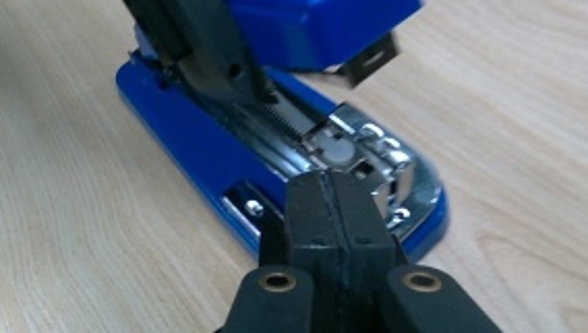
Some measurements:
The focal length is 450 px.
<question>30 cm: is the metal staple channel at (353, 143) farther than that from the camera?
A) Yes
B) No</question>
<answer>B)</answer>
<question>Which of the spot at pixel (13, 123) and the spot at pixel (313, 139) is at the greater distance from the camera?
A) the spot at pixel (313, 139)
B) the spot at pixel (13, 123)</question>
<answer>B)</answer>
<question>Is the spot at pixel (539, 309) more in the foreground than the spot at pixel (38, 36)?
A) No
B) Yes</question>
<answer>B)</answer>
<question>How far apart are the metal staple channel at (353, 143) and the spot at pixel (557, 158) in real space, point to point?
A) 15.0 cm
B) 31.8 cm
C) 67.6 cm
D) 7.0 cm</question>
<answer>D)</answer>
